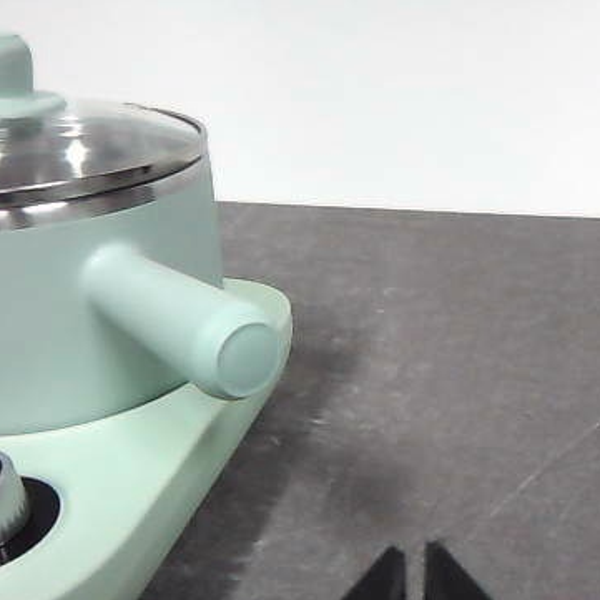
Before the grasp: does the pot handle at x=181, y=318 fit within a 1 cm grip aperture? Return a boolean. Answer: False
